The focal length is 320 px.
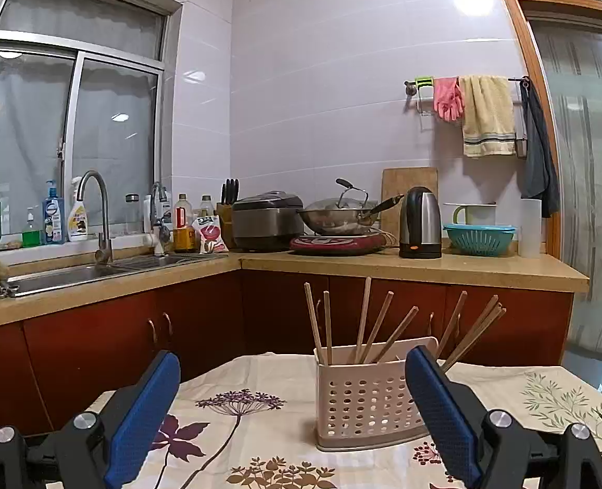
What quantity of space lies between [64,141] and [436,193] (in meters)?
1.670

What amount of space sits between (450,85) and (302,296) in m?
1.047

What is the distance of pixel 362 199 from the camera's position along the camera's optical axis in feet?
3.711

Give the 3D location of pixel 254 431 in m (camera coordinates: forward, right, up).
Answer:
(0.436, -0.071, -0.292)

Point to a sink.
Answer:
(80, 276)

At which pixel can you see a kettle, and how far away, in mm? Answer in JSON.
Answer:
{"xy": [420, 225], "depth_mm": 957}

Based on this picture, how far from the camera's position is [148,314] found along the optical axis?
2.660 feet

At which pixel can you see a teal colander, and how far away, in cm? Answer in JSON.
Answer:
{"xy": [479, 238], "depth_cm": 97.6}

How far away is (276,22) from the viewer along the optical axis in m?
1.638

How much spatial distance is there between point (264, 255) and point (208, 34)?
1.547 metres

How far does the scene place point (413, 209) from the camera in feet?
3.138

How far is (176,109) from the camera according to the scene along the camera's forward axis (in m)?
1.531

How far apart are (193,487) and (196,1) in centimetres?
232.1

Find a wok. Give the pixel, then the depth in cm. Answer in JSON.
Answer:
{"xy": [336, 219], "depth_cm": 116.6}

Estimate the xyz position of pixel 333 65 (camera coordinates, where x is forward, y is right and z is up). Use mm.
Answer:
(1488, 172, 941)

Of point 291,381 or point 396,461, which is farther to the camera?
point 291,381

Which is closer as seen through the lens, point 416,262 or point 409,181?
point 416,262

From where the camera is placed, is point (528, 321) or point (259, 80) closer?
point (528, 321)

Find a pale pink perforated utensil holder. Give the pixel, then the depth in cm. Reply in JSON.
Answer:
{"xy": [365, 398], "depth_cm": 37.8}

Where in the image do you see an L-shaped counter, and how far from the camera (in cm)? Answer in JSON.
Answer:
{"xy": [414, 263], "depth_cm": 89.7}

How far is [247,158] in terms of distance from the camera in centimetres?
181.9

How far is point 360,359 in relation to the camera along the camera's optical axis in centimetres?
42.9

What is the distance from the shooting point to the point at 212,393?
0.582 metres
